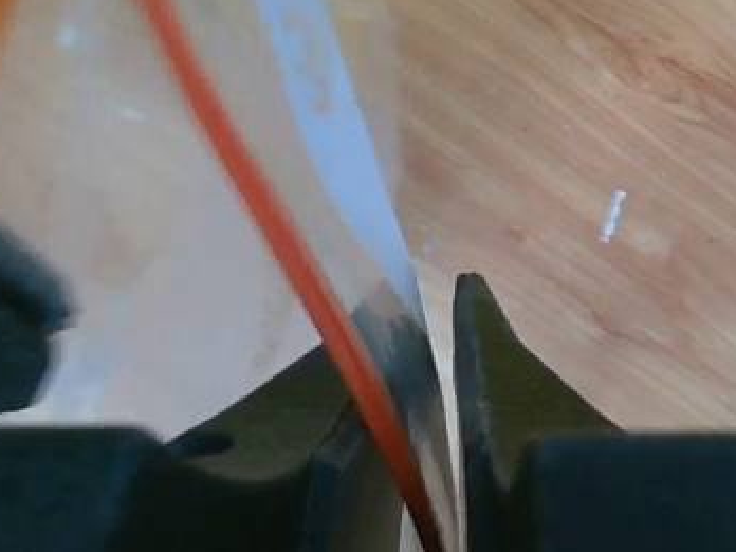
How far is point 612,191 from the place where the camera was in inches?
14.79

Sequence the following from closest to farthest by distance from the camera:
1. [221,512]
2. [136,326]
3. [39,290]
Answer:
[221,512], [39,290], [136,326]

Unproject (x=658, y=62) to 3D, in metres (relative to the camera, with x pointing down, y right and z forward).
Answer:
(-0.102, 0.140, 0.375)

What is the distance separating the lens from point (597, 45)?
1.222ft

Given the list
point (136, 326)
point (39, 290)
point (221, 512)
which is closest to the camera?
point (221, 512)

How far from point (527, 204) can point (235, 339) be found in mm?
142

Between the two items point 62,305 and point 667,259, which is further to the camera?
point 667,259

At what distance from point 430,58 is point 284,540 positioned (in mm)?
338

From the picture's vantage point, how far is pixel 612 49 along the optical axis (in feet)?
1.224

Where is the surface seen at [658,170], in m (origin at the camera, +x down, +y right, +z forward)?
(-0.050, 0.139, 0.377)

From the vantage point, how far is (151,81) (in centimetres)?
35.8

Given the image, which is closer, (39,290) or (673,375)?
(39,290)

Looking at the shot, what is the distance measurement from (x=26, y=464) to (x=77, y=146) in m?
0.345

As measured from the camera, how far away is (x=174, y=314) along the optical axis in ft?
1.191

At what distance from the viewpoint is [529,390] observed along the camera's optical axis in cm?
9.1

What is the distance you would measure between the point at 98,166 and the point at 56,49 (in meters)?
0.052

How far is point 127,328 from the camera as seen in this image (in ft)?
1.187

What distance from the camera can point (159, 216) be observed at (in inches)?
14.20

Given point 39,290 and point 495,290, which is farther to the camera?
point 495,290

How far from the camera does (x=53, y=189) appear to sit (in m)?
0.357

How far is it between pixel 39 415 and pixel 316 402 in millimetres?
302

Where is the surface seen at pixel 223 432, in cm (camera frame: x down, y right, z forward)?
(1.5, -1.3, 8.2)

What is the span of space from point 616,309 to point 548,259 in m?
0.041
